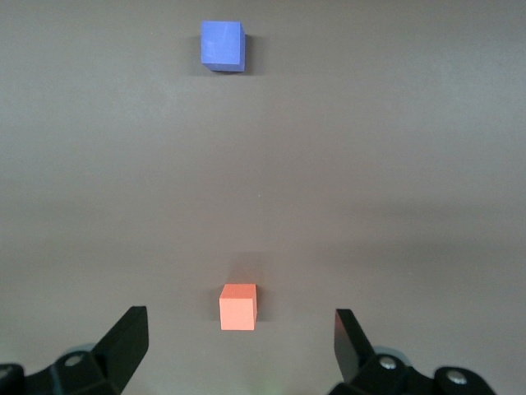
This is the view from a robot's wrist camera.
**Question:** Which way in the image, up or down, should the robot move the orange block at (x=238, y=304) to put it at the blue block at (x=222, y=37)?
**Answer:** up

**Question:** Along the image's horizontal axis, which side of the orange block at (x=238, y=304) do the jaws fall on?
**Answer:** right

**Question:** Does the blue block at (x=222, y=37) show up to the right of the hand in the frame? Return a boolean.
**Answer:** False

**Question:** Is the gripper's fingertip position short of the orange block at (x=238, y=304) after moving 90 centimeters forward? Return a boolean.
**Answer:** False

